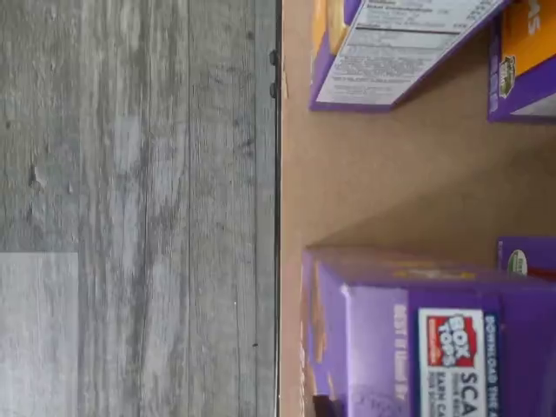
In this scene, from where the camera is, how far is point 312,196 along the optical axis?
30.7 centimetres

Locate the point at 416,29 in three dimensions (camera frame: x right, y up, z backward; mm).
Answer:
(45, 64, -180)

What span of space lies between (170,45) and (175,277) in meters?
0.164

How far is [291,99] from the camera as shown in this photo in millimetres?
307

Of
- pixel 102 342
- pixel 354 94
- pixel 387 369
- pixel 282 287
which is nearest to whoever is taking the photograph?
pixel 387 369

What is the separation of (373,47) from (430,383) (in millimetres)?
132

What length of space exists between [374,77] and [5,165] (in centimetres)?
26.7

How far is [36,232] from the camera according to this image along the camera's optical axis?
1.197 feet

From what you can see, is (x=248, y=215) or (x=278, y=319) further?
(x=248, y=215)

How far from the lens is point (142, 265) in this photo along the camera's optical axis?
0.369 metres

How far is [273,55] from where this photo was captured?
1.063 ft

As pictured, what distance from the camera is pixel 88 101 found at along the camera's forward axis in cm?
36.8

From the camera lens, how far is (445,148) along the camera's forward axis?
31.0 cm

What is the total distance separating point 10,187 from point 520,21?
0.334 metres

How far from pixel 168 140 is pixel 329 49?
189 mm

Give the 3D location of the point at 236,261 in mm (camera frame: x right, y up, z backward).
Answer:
(-35, -31, -373)

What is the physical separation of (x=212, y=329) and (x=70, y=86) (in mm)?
197

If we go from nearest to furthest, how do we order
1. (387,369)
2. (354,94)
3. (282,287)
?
(387,369), (354,94), (282,287)

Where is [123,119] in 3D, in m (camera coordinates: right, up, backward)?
(-0.114, 0.069, -0.369)

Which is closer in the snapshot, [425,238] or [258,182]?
[425,238]

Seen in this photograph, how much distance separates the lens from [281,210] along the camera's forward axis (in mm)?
307

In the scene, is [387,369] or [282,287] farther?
[282,287]

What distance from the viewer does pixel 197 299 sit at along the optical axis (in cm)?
37.1
